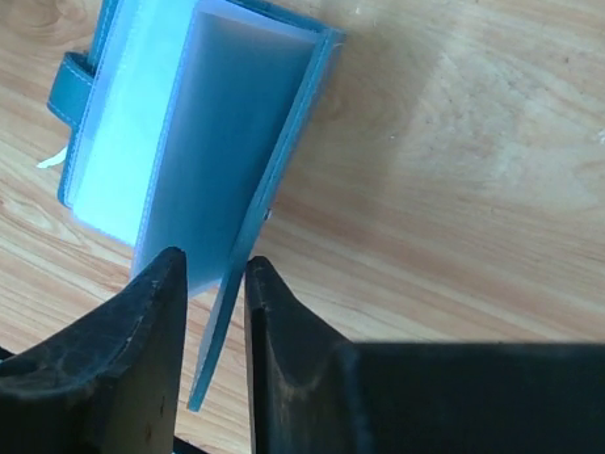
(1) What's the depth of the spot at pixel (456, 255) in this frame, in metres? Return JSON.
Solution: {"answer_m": 0.208}
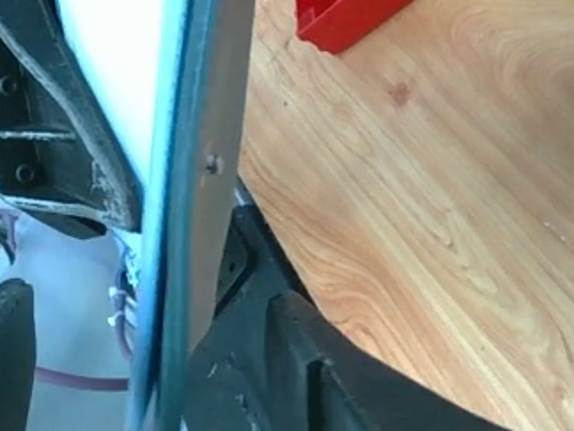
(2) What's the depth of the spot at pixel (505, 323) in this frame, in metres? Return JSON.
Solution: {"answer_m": 0.341}
